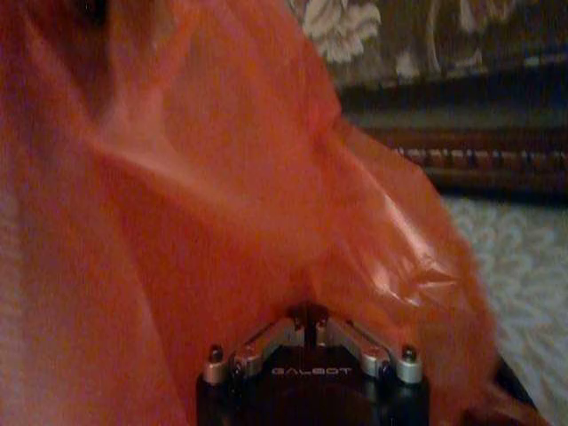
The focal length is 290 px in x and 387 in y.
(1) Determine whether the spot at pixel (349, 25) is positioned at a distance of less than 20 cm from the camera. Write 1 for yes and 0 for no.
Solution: 0
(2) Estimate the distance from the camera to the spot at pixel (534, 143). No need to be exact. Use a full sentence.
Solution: Measured from the camera, the spot at pixel (534, 143) is 49 cm away.
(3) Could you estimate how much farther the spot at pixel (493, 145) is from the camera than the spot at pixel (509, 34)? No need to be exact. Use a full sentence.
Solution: The range offset of the spot at pixel (493, 145) beyond the spot at pixel (509, 34) is 14 cm.
